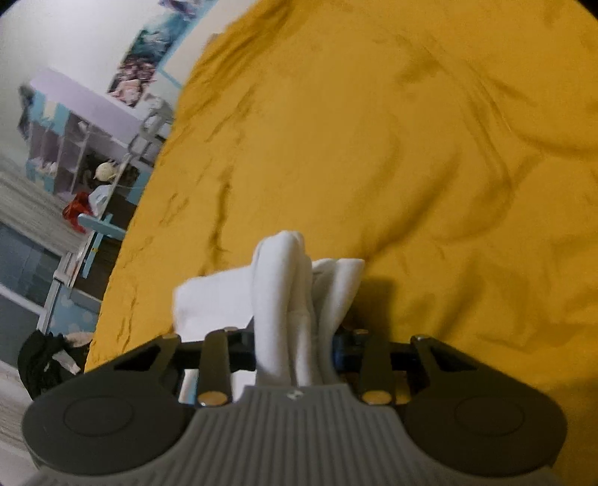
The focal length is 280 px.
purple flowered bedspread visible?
No
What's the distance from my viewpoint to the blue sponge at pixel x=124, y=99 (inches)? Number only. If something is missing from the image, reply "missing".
missing
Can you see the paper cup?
No
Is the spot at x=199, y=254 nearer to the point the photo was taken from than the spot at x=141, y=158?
Yes
